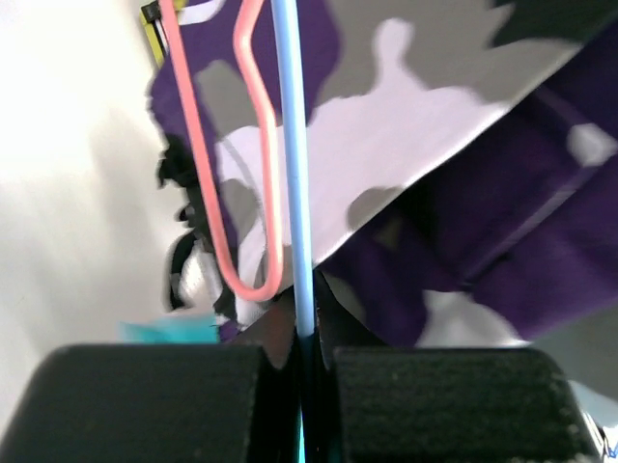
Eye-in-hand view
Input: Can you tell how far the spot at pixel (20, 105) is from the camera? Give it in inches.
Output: ~13.3 in
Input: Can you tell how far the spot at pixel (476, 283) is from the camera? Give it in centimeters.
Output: ~12.4 cm
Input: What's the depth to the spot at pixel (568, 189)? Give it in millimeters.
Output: ~108 mm
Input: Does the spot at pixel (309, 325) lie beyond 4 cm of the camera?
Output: yes
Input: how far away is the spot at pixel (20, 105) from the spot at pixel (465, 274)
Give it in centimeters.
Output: ~40.2 cm
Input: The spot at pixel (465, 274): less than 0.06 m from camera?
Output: no
